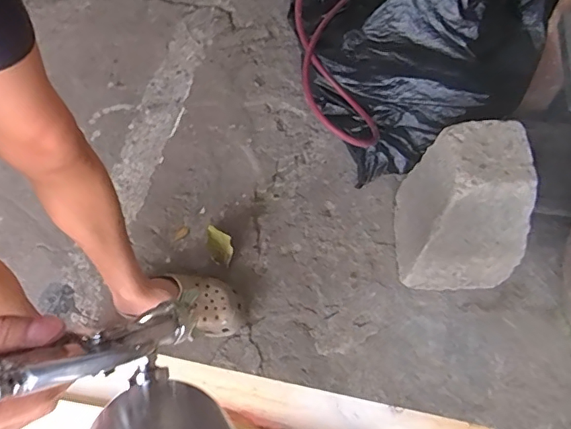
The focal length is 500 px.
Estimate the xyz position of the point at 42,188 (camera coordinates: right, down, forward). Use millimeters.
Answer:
(-331, -35, 675)

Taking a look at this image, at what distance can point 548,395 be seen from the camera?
871mm

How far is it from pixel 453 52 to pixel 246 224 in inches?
20.75

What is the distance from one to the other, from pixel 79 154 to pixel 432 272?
62.9cm

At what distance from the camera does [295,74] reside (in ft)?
4.102

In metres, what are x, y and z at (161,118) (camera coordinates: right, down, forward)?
(-0.305, -0.236, 1.218)

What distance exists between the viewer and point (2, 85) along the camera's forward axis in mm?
523

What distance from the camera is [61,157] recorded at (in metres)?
0.612

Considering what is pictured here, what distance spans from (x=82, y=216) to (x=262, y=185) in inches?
17.84

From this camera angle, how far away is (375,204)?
1.066 m

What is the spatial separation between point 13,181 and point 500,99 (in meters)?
1.089

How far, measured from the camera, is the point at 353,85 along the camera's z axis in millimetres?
1034

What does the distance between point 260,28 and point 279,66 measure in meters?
0.156

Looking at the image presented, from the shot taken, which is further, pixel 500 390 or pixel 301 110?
pixel 301 110

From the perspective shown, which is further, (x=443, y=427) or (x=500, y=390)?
(x=500, y=390)

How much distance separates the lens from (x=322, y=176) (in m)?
1.119

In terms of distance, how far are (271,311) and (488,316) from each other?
0.413 m

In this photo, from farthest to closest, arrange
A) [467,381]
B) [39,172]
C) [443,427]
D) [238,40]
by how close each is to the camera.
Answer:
[238,40]
[467,381]
[39,172]
[443,427]

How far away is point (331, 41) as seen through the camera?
40.54 inches

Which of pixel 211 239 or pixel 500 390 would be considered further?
pixel 211 239

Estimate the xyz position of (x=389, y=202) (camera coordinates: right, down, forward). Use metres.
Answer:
(0.223, -0.027, 1.063)

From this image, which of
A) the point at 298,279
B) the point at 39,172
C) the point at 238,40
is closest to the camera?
the point at 39,172

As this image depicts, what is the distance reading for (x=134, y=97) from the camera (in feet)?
4.150
